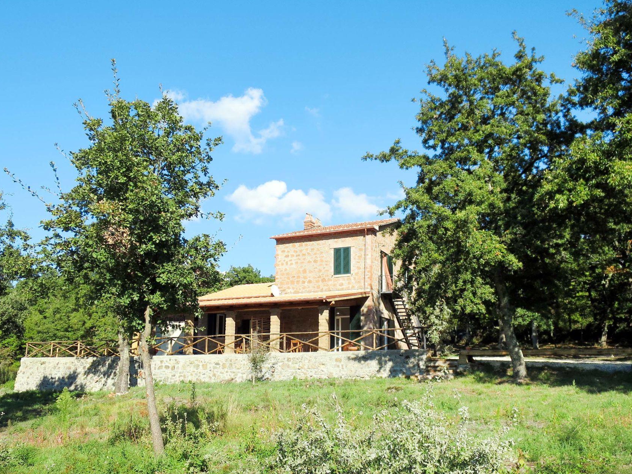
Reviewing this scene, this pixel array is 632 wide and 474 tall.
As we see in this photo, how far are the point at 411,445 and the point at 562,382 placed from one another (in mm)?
12656

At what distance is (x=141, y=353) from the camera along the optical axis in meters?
9.44

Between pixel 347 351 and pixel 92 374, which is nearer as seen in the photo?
pixel 347 351

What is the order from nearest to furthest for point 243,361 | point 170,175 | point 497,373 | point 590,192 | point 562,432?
point 562,432
point 170,175
point 590,192
point 497,373
point 243,361

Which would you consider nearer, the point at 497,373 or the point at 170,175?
the point at 170,175

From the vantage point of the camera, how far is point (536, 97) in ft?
56.5

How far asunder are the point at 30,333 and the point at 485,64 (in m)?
37.9

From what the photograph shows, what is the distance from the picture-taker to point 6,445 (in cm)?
995

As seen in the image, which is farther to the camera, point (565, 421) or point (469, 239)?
point (469, 239)

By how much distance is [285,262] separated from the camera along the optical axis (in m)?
26.3

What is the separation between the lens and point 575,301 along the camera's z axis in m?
32.5

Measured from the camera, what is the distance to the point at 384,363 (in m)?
20.1

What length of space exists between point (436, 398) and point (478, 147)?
9361mm

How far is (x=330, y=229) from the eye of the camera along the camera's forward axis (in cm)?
2533

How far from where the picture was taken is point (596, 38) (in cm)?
1431

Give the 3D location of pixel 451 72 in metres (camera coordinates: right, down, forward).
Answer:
(5.08, -6.13, 18.11)

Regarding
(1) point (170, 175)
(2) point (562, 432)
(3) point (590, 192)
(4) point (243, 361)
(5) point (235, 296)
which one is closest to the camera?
(2) point (562, 432)

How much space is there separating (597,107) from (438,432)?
12987mm

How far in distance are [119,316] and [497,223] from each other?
1253 cm

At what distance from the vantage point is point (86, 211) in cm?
961

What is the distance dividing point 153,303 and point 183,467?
3.04 m

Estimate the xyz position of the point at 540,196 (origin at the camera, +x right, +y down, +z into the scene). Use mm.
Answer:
(6905, -1244, 14734)

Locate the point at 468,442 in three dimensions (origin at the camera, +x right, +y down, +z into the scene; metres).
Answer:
(1.93, 2.62, 6.08)
